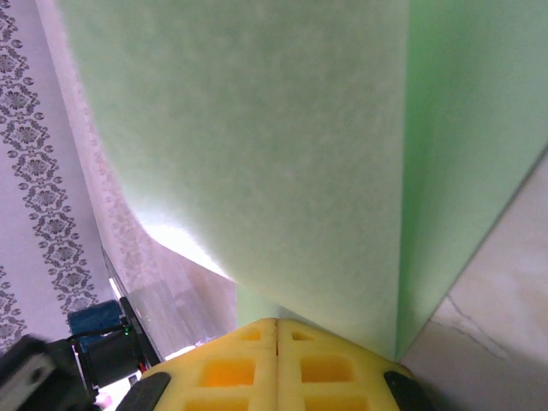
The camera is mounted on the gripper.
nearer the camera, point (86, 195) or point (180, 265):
point (180, 265)
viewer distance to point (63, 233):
66.3 centimeters
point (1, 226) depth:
60.4 centimeters
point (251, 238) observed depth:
7.2 centimeters
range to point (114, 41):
5.6 centimeters
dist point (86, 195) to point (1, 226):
14.7 centimeters
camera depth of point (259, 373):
6.3 centimeters
